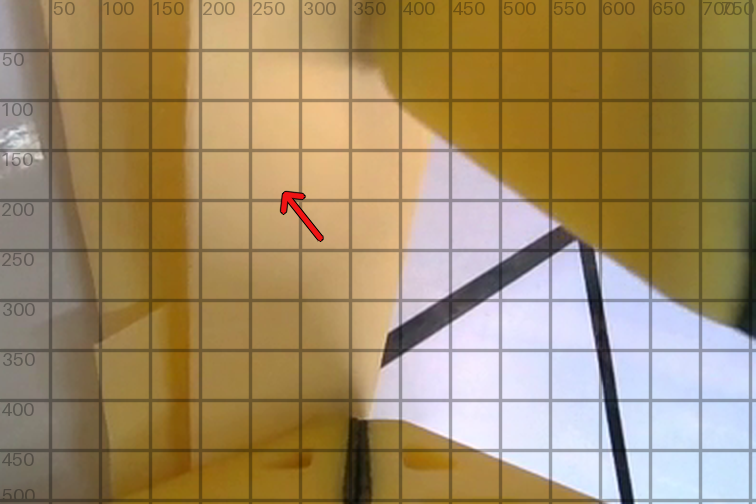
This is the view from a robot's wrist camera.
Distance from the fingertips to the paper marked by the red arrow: 3.7 centimetres.
